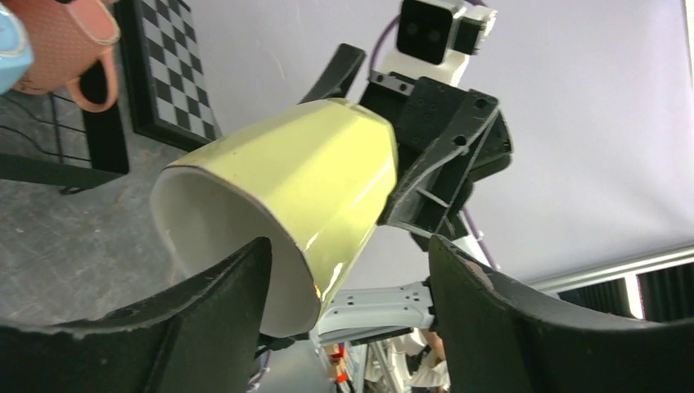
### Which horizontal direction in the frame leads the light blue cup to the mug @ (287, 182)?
right

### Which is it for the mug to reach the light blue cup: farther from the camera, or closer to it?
farther

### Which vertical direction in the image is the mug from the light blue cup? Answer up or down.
down

